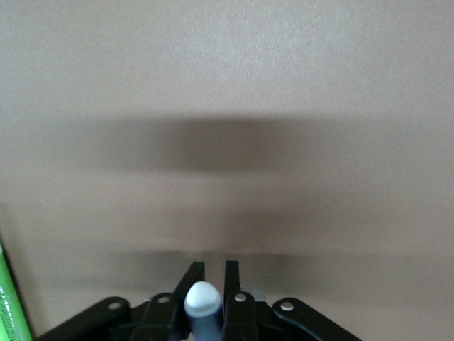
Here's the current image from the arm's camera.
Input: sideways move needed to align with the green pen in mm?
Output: left: 130
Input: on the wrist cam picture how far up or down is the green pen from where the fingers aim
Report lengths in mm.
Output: down: 41
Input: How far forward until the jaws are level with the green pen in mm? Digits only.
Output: 12
